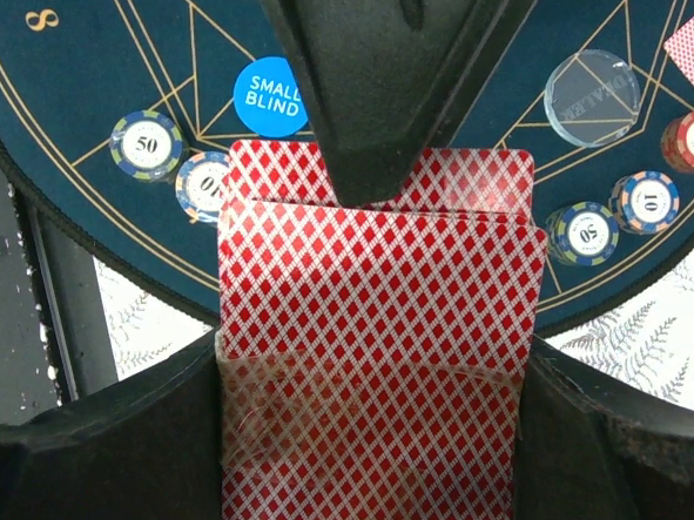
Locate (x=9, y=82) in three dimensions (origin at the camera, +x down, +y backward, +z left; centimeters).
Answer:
(-10.4, -30.5, 19.7)

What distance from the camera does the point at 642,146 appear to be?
33.4 centimetres

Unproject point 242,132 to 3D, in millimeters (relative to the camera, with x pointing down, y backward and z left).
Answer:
(-80, -322, 65)

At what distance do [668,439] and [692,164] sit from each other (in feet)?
1.12

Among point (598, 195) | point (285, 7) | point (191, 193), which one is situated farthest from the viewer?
point (598, 195)

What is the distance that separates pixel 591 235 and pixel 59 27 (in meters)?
0.35

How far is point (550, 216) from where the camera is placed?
329 millimetres

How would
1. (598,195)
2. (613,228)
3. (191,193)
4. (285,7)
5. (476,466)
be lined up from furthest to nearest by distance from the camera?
(598,195) → (613,228) → (191,193) → (476,466) → (285,7)

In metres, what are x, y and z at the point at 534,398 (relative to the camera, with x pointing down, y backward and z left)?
(0.027, -0.096, -0.036)

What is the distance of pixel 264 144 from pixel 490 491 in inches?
3.43

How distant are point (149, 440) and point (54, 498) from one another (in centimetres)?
2.1

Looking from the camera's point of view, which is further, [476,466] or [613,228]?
[613,228]

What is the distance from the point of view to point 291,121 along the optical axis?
1.044 feet

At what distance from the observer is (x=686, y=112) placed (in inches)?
13.22

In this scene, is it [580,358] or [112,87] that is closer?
[112,87]

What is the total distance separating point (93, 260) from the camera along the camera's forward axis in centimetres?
32.3

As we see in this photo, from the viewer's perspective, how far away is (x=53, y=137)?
0.31 metres

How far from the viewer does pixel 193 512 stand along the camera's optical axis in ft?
0.31

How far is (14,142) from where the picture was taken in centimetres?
30.9

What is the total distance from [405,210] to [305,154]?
23mm

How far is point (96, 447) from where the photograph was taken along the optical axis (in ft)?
0.21

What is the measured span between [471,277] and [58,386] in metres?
0.31

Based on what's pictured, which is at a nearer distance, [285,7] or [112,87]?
[285,7]
